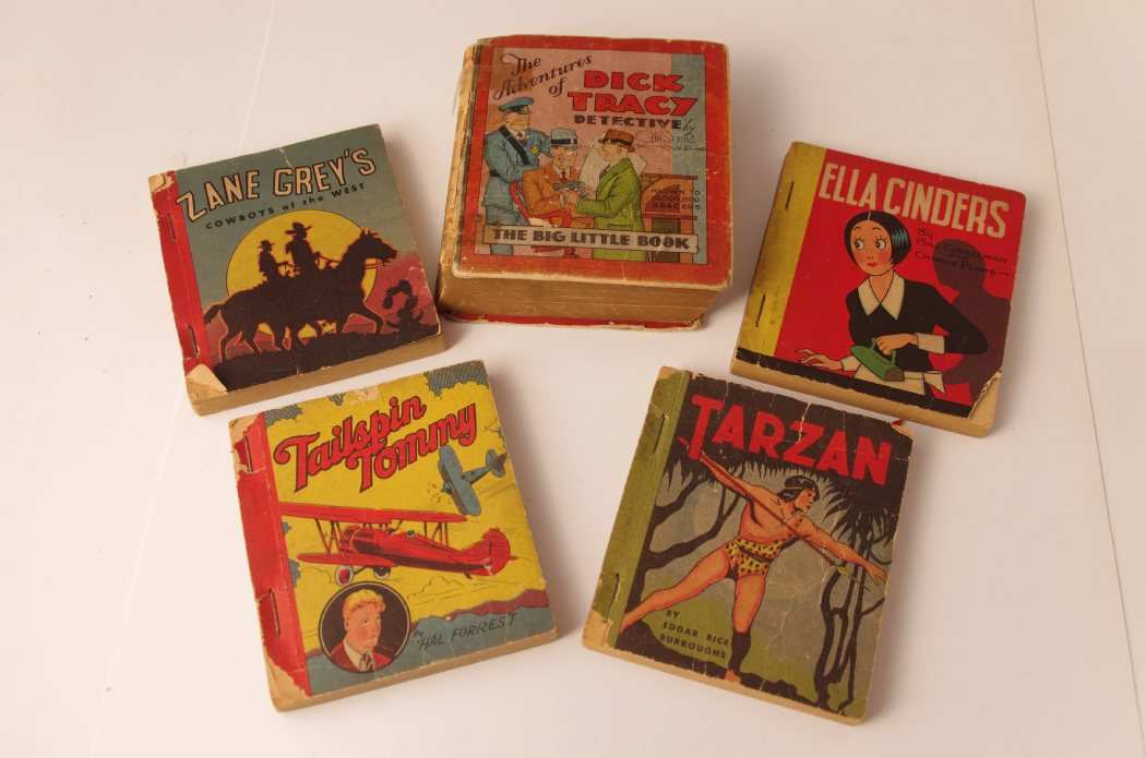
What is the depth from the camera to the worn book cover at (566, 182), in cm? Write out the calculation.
Opposite edges: (448, 182), (732, 181)
True size parallel to the image plane ≈ 10.9 cm
Size in pixels = √((732 - 448)² + (182 - 181)²) = 284 px
Focal length ≈ 1140 px
Depth = focal length · true size / size in pixels = 1140 · 10.9 / 284 = 43.8 cm
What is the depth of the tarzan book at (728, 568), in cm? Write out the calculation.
Opposite edges: (800, 400), (719, 686)
True size parallel to the image plane ≈ 10.0 cm
Size in pixels = √((800 - 719)² + (686 - 400)²) = 297 px
Depth = focal length · true size / size in pixels = 1140 · 10.0 / 297 = 38.4 cm
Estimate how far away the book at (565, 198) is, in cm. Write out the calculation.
Opposite edges: (448, 183), (732, 183)
True size parallel to the image plane ≈ 10.9 cm
Size in pixels = 732 - 448 = 284 px
Depth = focal length · true size / size in pixels = 1140 · 10.9 / 284 = 43.8 cm
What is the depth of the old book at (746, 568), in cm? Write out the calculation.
Opposite edges: (800, 400), (720, 687)
True size parallel to the image plane ≈ 10.1 cm
Size in pixels = √((800 - 720)² + (687 - 400)²) = 298 px
Depth = focal length · true size / size in pixels = 1140 · 10.1 / 298 = 38.6 cm
